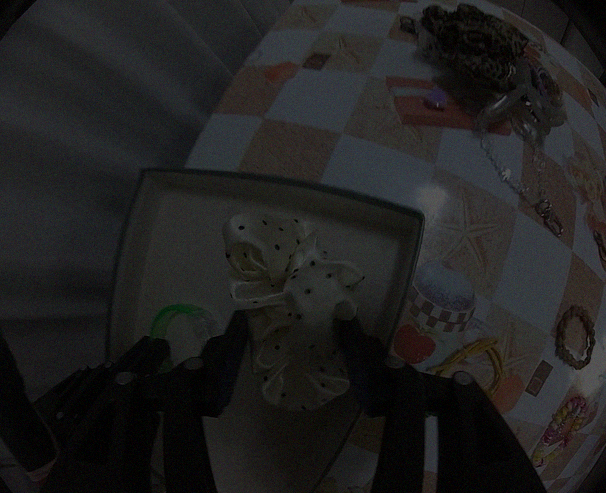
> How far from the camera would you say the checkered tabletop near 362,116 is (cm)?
15.3 centimeters
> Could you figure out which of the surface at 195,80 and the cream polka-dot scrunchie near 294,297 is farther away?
the surface at 195,80
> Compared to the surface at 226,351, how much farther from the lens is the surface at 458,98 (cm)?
5.1 centimeters
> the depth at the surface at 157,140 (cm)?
37.0 centimeters
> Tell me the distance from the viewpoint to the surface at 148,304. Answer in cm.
18.6 centimeters
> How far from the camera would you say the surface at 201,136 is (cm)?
19.8 centimeters
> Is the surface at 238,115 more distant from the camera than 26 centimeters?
nope
